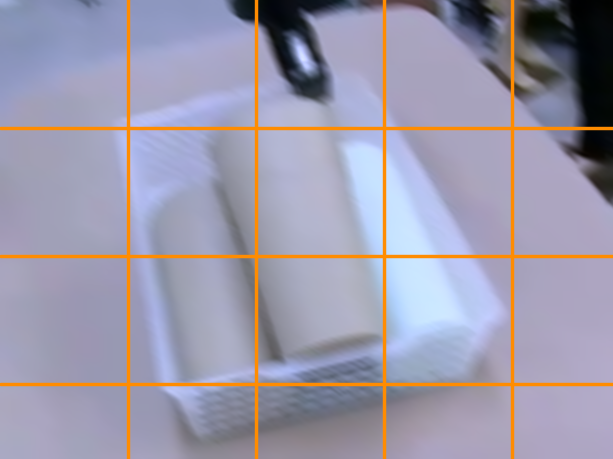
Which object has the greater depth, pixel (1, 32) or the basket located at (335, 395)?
pixel (1, 32)

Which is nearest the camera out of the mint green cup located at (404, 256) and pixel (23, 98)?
the mint green cup located at (404, 256)

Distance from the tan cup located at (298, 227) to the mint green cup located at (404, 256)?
around 0.083 m

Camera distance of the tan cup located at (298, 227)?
around 0.443 m

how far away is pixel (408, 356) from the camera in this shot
around 0.456 m

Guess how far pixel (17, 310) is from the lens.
around 0.589 m

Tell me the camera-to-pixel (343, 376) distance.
around 0.454 m

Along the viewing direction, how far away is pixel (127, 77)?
around 0.921 m

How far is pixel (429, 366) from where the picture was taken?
around 0.478 m

